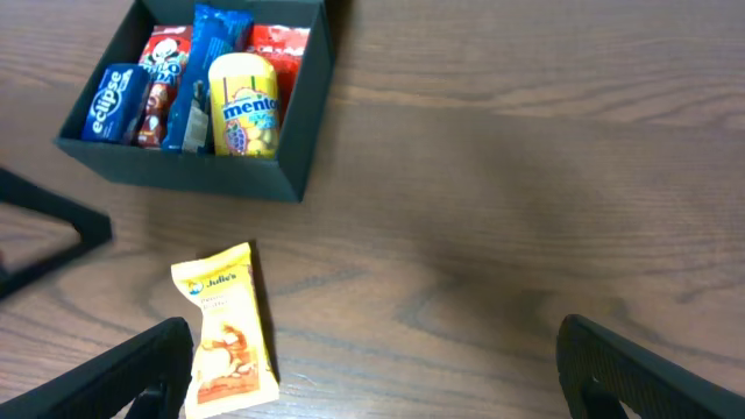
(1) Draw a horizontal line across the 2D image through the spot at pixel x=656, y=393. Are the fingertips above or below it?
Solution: above
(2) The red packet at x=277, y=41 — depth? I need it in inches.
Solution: 15 inches
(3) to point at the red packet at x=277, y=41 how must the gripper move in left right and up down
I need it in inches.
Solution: left by 4 inches / up by 3 inches
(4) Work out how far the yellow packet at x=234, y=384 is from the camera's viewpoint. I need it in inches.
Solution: 11 inches
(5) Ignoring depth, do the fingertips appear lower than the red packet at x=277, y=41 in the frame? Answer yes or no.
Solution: yes
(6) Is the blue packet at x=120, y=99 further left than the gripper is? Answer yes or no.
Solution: yes
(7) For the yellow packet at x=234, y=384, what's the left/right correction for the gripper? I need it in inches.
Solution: left by 4 inches
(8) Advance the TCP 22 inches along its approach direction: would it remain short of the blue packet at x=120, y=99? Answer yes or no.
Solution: no
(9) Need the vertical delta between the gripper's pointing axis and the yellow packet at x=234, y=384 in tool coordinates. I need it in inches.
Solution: down by 6 inches
